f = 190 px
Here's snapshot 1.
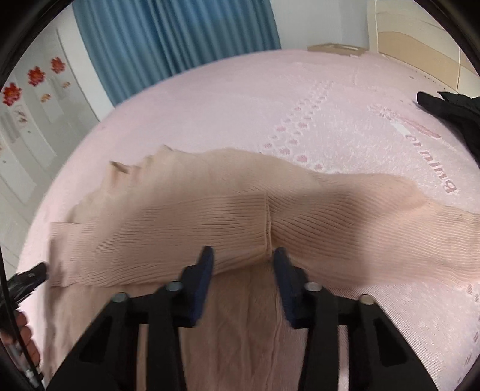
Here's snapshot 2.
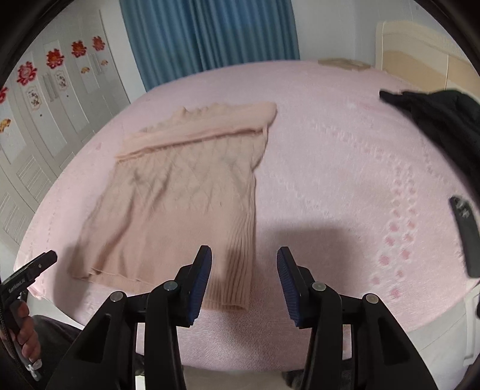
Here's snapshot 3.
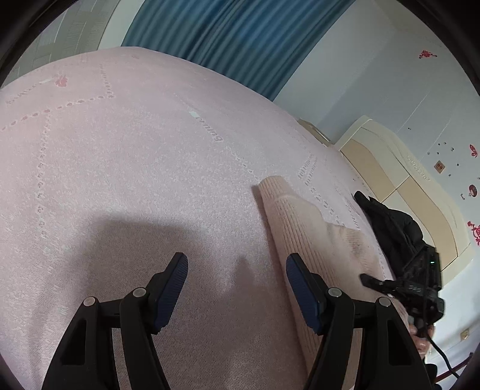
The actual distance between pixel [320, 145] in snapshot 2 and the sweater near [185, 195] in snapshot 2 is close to 240 mm.
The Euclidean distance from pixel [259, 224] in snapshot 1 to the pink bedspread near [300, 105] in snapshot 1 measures 260 mm.
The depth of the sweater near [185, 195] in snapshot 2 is 249 mm.
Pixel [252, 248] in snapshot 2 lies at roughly 190 mm from the camera.
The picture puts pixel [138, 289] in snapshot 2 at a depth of 168 mm.
